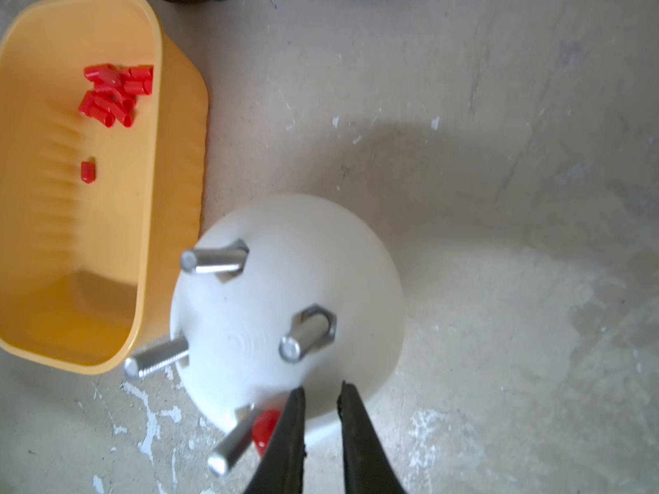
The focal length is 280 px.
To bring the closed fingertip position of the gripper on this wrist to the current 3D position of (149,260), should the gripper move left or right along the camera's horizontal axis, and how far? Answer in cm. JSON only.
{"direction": "left", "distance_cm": 11.2}

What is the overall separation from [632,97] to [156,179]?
295 millimetres

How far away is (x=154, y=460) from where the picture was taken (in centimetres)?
24.7

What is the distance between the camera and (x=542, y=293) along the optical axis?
179 millimetres

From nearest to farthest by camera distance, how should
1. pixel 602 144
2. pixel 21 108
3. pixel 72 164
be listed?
pixel 602 144 → pixel 21 108 → pixel 72 164

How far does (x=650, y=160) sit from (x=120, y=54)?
39.1cm

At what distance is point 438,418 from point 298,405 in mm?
153

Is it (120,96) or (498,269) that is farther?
(120,96)

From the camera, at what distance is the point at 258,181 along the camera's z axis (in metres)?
0.225

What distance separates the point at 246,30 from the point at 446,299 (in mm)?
255

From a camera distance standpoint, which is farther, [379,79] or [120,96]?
[120,96]

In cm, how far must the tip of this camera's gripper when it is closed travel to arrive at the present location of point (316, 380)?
0.7

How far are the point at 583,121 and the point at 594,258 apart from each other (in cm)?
7.9

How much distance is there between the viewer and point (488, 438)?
0.186 m

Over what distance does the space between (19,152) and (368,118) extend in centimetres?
28.7

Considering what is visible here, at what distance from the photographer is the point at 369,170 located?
0.205 meters

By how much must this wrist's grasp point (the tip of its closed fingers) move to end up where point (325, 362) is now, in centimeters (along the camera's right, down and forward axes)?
(0.1, -1.2, 0.5)

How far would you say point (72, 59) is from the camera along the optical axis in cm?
23.5

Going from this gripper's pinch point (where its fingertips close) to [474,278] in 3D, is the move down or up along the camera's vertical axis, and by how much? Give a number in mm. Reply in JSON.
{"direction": "up", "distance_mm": 31}

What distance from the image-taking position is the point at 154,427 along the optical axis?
9.73 inches

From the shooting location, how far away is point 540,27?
0.597 ft

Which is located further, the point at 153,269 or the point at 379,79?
the point at 379,79

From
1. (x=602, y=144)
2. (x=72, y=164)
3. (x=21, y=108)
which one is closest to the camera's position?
(x=602, y=144)

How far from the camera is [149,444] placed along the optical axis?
0.248 m

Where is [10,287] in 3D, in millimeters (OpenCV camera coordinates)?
(-262, 31, 219)

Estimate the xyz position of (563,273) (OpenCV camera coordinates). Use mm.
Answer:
(145, 15, 177)

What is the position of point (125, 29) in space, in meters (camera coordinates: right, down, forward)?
(-0.156, -0.155, 0.206)
